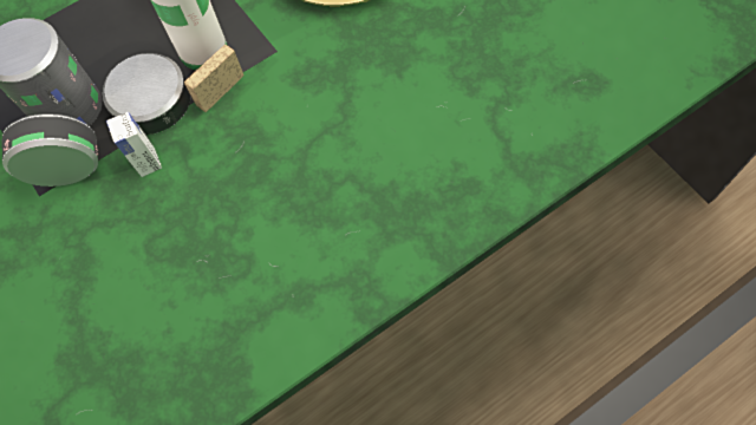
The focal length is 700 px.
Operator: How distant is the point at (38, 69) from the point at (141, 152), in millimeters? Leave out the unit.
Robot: 118
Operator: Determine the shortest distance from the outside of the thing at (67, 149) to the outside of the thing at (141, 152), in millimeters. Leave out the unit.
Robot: 24
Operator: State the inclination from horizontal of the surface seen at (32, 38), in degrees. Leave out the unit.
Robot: 0
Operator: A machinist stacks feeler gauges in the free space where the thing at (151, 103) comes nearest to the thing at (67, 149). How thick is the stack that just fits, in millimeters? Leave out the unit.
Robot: 28
